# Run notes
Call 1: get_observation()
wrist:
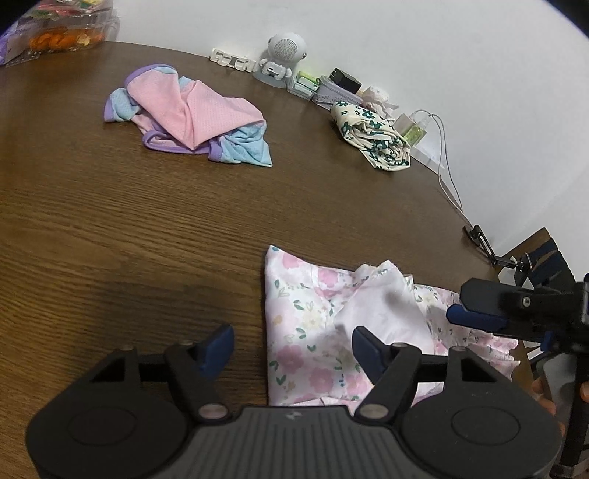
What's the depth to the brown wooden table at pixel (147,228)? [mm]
180

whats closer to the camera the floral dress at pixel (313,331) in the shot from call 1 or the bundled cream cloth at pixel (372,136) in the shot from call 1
floral dress

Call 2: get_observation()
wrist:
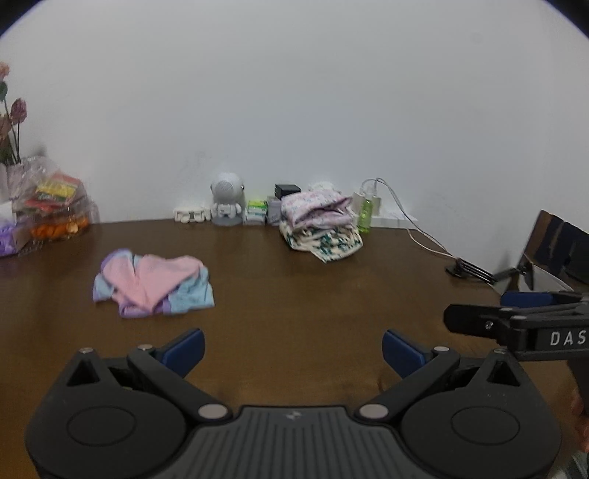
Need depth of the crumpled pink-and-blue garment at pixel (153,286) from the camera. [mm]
353

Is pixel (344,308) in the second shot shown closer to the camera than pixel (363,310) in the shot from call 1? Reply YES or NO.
NO

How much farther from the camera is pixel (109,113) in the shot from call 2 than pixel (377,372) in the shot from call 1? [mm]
441

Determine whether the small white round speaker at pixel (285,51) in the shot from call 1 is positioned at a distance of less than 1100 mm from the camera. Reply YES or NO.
YES

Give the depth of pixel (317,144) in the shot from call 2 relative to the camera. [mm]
696

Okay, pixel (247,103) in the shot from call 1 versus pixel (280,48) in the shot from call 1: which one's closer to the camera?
pixel (247,103) in the shot from call 1

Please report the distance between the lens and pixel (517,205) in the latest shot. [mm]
877

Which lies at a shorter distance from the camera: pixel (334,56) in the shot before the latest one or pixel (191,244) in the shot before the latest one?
pixel (191,244) in the shot before the latest one

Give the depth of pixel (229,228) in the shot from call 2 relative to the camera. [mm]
667

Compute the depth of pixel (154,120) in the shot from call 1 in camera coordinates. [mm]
232

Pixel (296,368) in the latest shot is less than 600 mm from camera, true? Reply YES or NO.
YES

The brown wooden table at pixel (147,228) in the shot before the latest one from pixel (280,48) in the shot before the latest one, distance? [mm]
500

